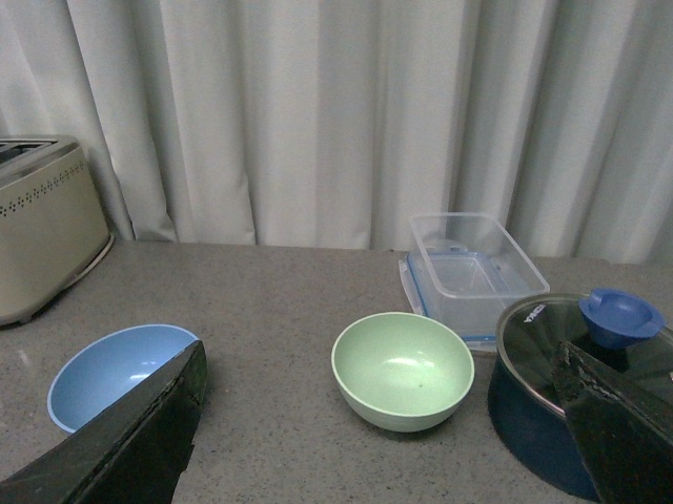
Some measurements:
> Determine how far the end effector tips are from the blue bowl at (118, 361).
About 40.7cm.
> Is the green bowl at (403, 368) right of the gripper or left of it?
That's right.
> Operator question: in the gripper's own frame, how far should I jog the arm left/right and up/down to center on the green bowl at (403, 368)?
Move the gripper 6.1cm right and 25.4cm down.
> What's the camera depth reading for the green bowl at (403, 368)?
Around 44.4cm.
